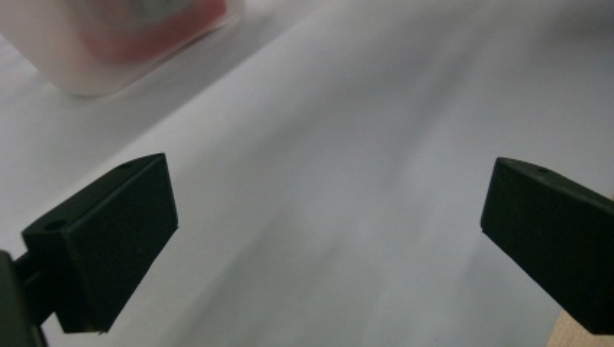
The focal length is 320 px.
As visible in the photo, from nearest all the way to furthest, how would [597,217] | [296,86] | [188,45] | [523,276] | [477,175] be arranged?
1. [597,217]
2. [523,276]
3. [477,175]
4. [296,86]
5. [188,45]

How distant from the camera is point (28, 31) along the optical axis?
0.138 metres

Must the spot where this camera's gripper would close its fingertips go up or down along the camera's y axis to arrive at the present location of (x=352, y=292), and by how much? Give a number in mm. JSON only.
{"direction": "down", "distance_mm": 45}

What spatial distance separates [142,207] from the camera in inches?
2.74

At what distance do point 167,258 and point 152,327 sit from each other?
0.026m

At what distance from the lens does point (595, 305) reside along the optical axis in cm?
6.4

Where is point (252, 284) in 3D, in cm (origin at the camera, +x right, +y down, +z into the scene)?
(-2.2, 4.4, 12.6)

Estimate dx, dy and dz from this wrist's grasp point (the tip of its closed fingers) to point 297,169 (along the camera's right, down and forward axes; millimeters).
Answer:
(-14, -4, 42)

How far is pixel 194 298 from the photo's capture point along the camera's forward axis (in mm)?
123

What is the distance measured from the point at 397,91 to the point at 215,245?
0.420ft

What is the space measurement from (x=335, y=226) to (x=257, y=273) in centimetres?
3.9

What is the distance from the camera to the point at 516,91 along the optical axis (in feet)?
0.589

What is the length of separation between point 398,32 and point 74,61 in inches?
7.41

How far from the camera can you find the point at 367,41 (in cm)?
20.3

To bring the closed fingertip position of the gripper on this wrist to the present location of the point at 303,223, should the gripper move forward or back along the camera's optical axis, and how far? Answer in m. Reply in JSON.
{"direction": "forward", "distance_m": 0.027}

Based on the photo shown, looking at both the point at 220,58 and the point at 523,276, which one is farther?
the point at 220,58

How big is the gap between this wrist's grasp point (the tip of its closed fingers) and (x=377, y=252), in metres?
0.042

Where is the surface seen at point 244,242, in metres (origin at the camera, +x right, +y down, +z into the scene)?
(-0.027, 0.029, 0.135)

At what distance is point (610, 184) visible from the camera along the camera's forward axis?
5.83 inches

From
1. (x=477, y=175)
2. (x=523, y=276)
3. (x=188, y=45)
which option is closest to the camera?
(x=523, y=276)

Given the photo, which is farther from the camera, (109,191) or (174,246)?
(174,246)

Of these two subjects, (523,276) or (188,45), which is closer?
(523,276)

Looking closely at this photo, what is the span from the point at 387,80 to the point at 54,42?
0.170 meters

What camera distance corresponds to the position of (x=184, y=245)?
0.134 m

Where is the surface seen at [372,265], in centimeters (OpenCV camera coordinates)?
(2.7, 3.8, 12.9)

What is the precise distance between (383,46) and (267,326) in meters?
0.173

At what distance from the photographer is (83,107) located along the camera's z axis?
0.579 ft
